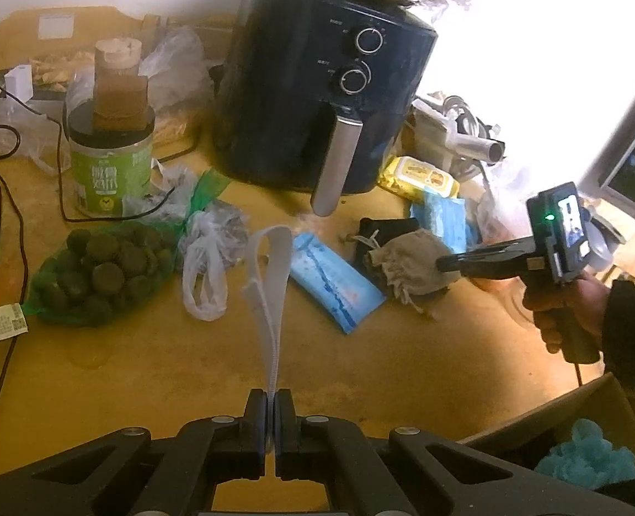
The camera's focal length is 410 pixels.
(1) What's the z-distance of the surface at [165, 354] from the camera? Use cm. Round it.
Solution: 33 centimetres.
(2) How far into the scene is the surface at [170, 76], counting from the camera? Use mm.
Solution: 564 millimetres.
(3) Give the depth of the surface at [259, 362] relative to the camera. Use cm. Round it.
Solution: 36 centimetres.
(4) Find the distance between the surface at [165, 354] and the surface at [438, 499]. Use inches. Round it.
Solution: 12 inches.
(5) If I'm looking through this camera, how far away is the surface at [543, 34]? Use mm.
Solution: 775 millimetres.
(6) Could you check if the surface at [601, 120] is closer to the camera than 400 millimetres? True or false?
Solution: False.
